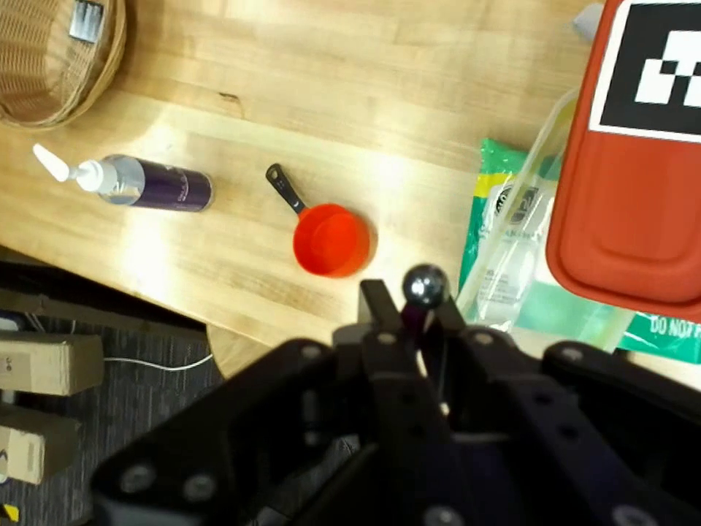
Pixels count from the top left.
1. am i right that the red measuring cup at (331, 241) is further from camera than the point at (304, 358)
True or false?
True
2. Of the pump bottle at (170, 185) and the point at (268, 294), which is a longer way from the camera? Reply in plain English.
The point at (268, 294) lies farther out.
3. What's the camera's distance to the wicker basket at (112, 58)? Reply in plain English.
Roughly 573 mm.
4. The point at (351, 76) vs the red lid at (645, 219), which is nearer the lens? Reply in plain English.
the red lid at (645, 219)
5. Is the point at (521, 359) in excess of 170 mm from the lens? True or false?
False
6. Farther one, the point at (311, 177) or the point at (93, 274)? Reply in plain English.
The point at (93, 274) is further away.
